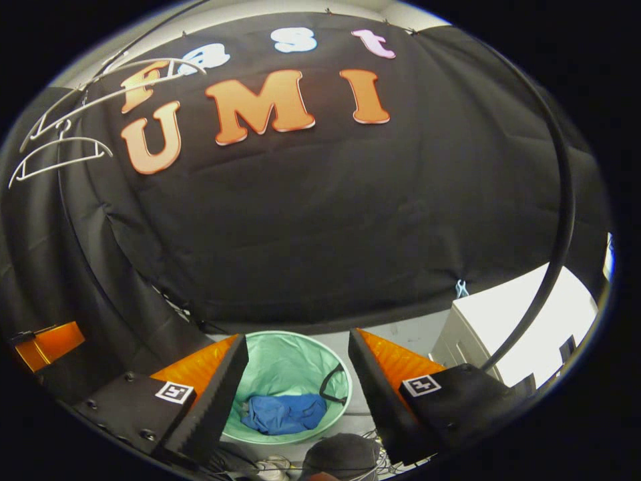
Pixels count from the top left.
- camera range to pixel 230,212: 78.4 cm
- excess range of pixel 250,300 relative to the hamper near 279,357: 44.6 cm
- pixel 279,116 observed depth: 64.6 cm
- dist the hamper near 279,357 to pixel 443,274: 100.7 cm
- depth reading for pixel 443,274: 108.0 cm
- camera-to-pixel 269,353 distance: 54.4 cm
